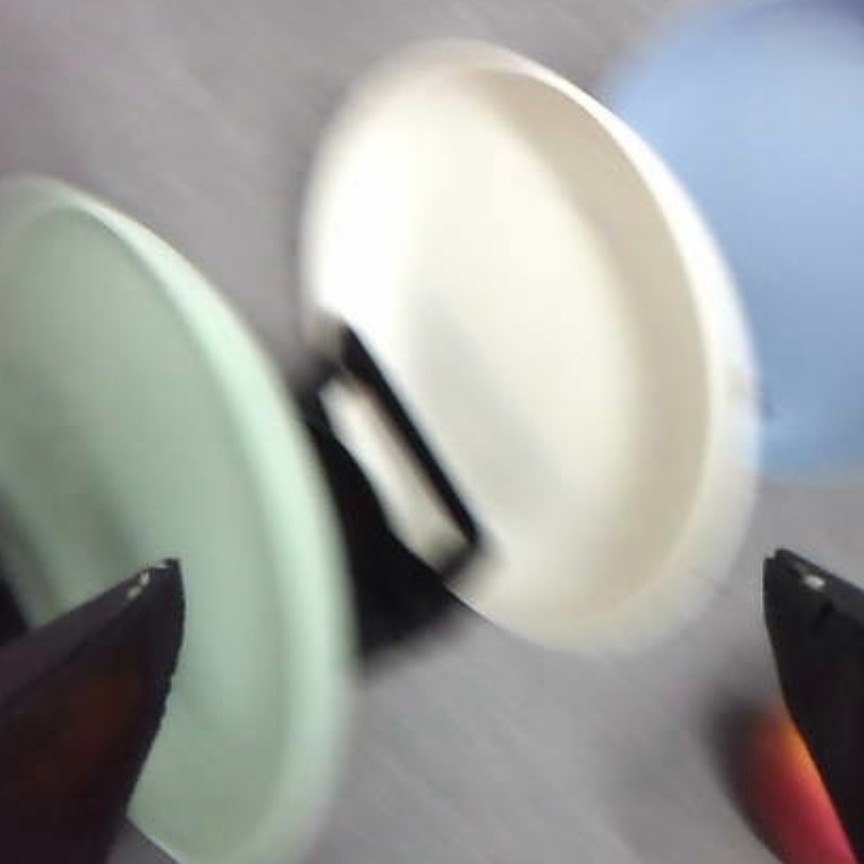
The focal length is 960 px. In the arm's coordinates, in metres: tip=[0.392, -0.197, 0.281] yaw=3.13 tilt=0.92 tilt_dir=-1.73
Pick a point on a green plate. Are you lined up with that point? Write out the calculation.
Green plate: at (136, 439)
Where the gripper would land if lowered straight down: (339, 837)
Offset right in the picture ≈ -0.075 m
Offset up in the picture ≈ 0.092 m
Picture right, in the arm's axes = (cos(yaw), sin(yaw)) = (cos(3.13), sin(3.13)) = (-1.000, 0.012)
Picture up, in the arm's axes = (-sin(yaw), cos(yaw)) = (-0.012, -1.000)
Move = offset right · picture right + offset up · picture up = -0.075 · (-1.000, 0.012) + 0.092 · (-0.012, -1.000) = (0.074, -0.093) m
Target = tip + move = (0.392, -0.197) + (0.074, -0.093) = (0.466, -0.290) m
Length of the move = √(0.074² + (-0.093)²) = 0.119 m
Lined up (within 0.02 m)? 0.119 ≥ 0.02, so no
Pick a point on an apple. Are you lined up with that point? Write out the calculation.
Apple: at (790, 805)
Where the gripper would land if lowered straight down: (339, 837)
Offset right in the picture ≈ 0.163 m
Offset up in the picture ≈ 0.011 m
Picture right, in the arm's axes = (cos(yaw), sin(yaw)) = (cos(3.13), sin(3.13)) = (-1.000, 0.012)
Picture up, in the arm's axes = (-sin(yaw), cos(yaw)) = (-0.012, -1.000)
Move = offset right · picture right + offset up · picture up = 0.163 · (-1.000, 0.012) + 0.011 · (-0.012, -1.000) = (-0.163, -0.009) m
Target = tip + move = (0.392, -0.197) + (-0.163, -0.009) = (0.229, -0.206) m
Length of the move = √((-0.163)² + (-0.009)²) = 0.163 m
Lined up (within 0.02 m)? 0.163 ≥ 0.02, so no
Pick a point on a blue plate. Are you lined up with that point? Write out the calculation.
Blue plate: at (852, 153)
Where the gripper would land if lowered straight down: (339, 837)
Offset right in the picture ≈ 0.183 m
Offset up in the picture ≈ 0.245 m
Picture right, in the arm's axes = (cos(yaw), sin(yaw)) = (cos(3.13), sin(3.13)) = (-1.000, 0.012)
Picture up, in the arm's axes = (-sin(yaw), cos(yaw)) = (-0.012, -1.000)
Move = offset right · picture right + offset up · picture up = 0.183 · (-1.000, 0.012) + 0.245 · (-0.012, -1.000) = (-0.186, -0.243) m
Target = tip + move = (0.392, -0.197) + (-0.186, -0.243) = (0.206, -0.440) m
Length of the move = √((-0.186)² + (-0.243)²) = 0.306 m
Lined up (within 0.02 m)? 0.306 ≥ 0.02, so no
